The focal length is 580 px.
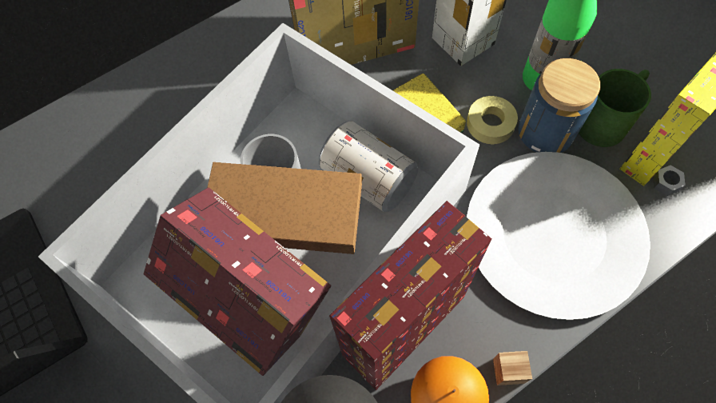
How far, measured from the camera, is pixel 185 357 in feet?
2.268

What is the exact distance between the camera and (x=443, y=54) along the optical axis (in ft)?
2.847

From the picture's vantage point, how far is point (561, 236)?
29.03 inches

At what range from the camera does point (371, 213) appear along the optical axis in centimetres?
76.1

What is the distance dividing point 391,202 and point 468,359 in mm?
208

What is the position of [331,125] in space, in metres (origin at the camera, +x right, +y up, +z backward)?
(-0.038, 0.106, -0.819)

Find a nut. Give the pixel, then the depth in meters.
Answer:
[673, 176], 0.763 meters

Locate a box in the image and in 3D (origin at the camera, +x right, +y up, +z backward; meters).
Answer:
(294, 203), at (-0.070, -0.002, -0.645)

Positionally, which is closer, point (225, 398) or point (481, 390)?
point (481, 390)

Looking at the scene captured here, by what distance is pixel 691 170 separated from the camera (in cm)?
77.4

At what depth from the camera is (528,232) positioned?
741mm

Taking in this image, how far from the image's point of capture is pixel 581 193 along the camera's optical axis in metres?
0.759

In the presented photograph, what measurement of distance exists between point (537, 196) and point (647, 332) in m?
0.837

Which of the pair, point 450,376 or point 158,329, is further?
point 158,329

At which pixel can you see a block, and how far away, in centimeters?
[512,368], 63.9 centimeters

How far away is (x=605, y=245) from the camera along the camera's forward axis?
73.0 cm

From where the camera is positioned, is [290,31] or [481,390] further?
[290,31]

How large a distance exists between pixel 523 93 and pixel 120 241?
579mm

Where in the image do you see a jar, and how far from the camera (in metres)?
(558, 105), 0.691 metres

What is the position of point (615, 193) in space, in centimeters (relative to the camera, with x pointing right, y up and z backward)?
(33.2, 1.1, -75.0)

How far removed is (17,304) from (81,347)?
9.8 centimetres
